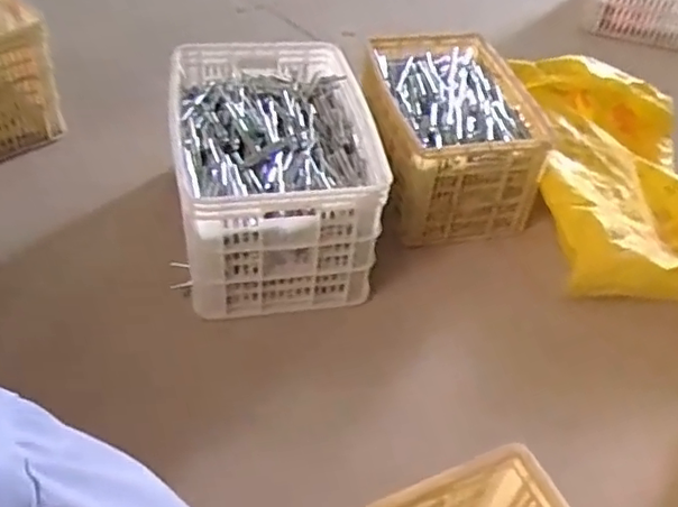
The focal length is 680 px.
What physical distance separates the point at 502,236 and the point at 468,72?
1.331ft

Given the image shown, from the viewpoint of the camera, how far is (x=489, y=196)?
1527 mm

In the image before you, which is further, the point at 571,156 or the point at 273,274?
the point at 571,156

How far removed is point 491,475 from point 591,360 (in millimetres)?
569

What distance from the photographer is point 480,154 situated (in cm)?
144.2

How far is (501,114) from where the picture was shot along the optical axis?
1587 millimetres

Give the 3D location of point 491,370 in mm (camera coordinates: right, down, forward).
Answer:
(332, 256, 1491)

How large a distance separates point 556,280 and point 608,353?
8.12 inches

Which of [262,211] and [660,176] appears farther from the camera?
[660,176]

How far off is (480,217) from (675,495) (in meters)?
0.685

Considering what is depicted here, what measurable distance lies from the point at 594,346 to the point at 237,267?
727 mm

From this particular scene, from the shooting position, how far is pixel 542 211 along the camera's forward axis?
1.577 m

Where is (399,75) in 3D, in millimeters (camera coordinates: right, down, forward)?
(153, -453, 1738)

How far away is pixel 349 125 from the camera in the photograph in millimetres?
1465

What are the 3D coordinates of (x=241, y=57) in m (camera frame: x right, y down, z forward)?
(-0.238, -0.479, 1.669)

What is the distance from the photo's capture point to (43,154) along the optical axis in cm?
217.5

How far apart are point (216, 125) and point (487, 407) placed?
0.838 m

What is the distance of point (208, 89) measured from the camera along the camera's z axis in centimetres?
158.5

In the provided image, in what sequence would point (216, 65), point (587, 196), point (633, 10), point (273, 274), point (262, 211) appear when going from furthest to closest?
point (633, 10)
point (216, 65)
point (587, 196)
point (273, 274)
point (262, 211)

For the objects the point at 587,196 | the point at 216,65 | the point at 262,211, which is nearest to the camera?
the point at 262,211

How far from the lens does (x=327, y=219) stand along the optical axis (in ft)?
4.108

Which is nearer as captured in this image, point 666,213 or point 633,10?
point 666,213

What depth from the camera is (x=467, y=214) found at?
1544 mm
